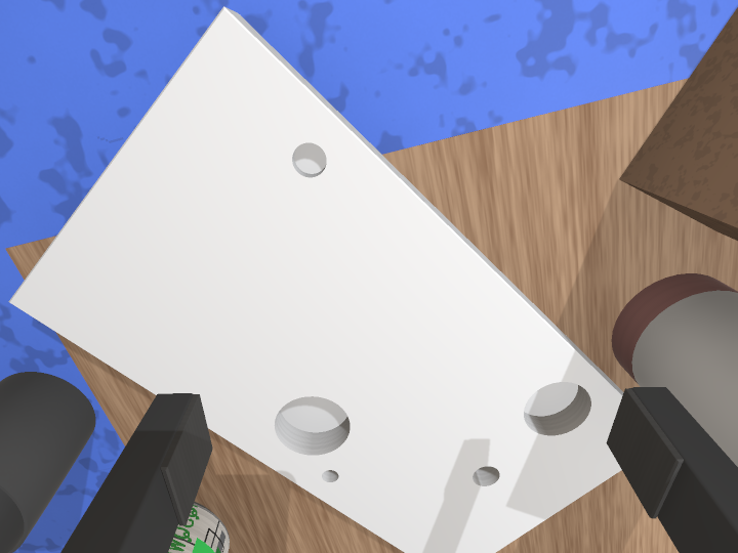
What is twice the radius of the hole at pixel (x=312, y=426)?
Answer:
0.029 m
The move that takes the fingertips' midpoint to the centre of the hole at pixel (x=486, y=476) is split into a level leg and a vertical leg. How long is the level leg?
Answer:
0.090 m
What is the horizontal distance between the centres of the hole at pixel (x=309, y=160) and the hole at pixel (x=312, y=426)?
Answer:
0.100 m
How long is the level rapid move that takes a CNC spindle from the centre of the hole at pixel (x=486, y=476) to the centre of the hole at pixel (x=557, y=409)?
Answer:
0.041 m
